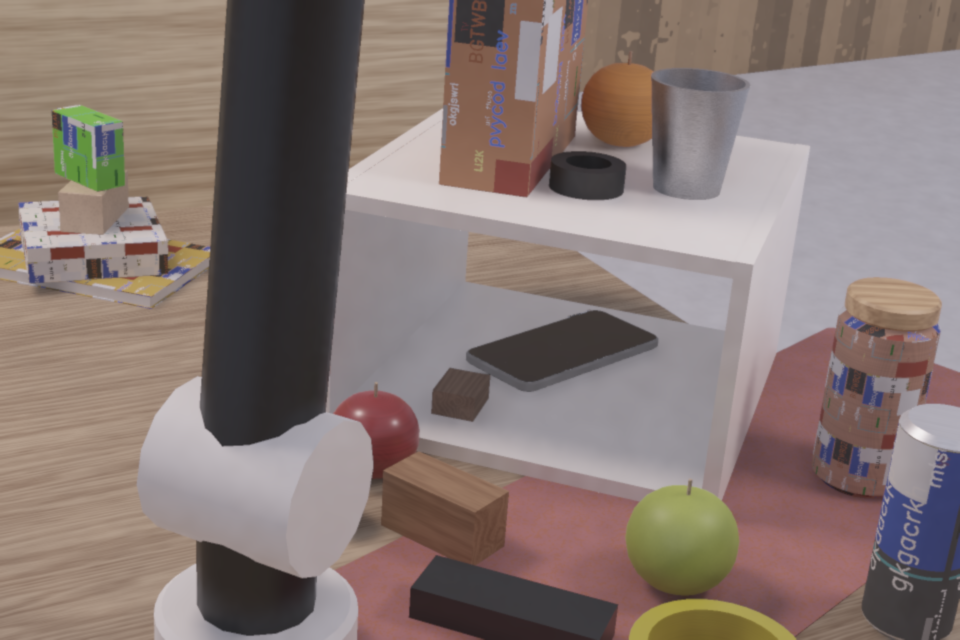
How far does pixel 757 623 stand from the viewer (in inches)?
31.14

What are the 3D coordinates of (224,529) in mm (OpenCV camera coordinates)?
(-126, 103, 699)

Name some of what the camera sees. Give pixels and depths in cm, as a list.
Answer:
- phone [561, 350]: 112.3 cm
- box [88, 147]: 120.5 cm

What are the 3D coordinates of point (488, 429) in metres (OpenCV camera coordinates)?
(0.006, 0.078, 1.010)

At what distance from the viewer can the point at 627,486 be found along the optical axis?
3.124 feet

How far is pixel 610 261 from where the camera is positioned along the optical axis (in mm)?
3197

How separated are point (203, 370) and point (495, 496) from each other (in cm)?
23.5

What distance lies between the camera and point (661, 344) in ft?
3.831

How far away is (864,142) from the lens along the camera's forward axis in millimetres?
4275

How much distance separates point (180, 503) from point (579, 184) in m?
0.381

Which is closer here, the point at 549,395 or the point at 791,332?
the point at 549,395

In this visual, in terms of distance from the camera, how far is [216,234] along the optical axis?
26.67 inches

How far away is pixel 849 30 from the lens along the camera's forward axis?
524.4 centimetres

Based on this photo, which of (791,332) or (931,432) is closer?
(931,432)

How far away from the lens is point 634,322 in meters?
1.206

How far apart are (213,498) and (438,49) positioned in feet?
2.923

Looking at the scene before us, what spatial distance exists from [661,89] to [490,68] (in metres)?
0.118

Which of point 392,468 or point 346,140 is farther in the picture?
point 392,468
